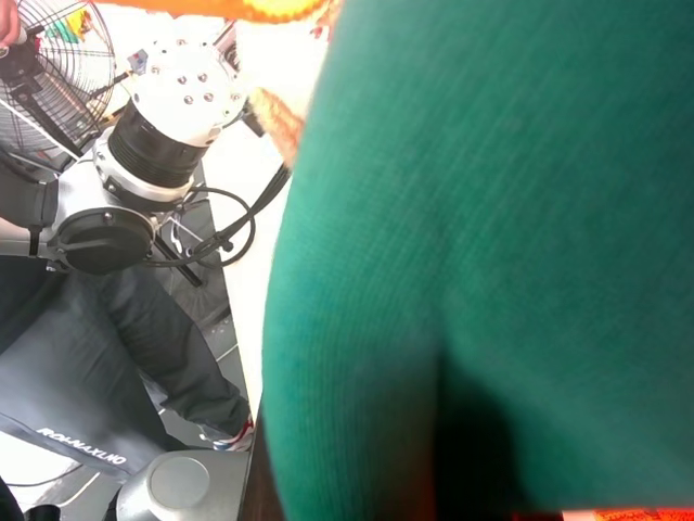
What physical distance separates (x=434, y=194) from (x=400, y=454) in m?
0.036

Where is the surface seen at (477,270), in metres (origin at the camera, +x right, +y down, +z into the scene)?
(0.017, 0.001, 0.053)

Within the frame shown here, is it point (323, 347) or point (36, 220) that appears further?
point (36, 220)

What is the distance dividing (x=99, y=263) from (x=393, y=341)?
301 mm

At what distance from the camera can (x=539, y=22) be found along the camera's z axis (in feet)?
0.152

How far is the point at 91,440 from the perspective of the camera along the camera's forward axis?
611mm

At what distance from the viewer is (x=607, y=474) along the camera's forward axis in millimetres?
59

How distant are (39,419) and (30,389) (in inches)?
2.01

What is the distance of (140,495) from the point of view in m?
0.357

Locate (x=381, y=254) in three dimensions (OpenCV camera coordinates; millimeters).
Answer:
(5, -1, 53)

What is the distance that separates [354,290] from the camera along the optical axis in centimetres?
5.4

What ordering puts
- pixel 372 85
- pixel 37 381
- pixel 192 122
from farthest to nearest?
pixel 37 381
pixel 192 122
pixel 372 85

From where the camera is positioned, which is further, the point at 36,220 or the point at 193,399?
the point at 193,399

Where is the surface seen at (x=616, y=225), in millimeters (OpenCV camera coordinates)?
(33, -4, 50)

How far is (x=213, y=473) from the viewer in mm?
383

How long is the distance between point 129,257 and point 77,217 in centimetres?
4.3

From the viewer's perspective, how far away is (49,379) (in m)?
0.555

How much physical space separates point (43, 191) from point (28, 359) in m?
0.358

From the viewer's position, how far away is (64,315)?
568mm

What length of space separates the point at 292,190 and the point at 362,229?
0.011 meters

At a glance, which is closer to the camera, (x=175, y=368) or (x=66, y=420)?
(x=66, y=420)

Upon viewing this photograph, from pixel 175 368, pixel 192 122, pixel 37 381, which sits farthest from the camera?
pixel 175 368

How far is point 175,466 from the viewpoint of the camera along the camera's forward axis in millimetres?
373
